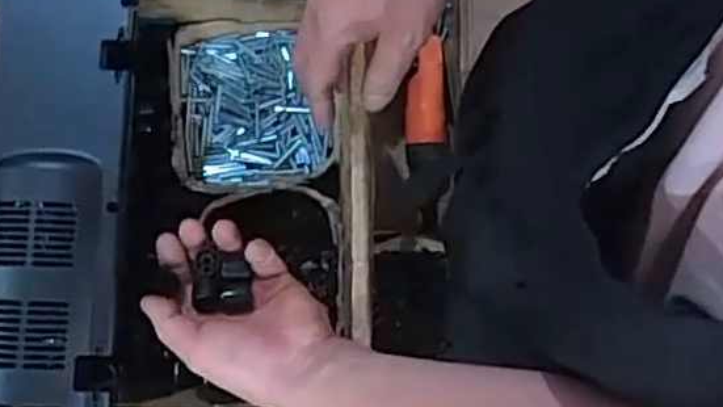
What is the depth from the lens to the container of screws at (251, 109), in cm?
73.5
